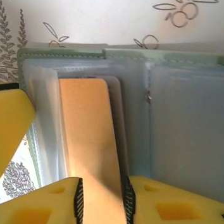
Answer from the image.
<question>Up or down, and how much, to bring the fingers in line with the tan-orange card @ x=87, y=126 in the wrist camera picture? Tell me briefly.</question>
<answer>About 0.017 meters up.</answer>
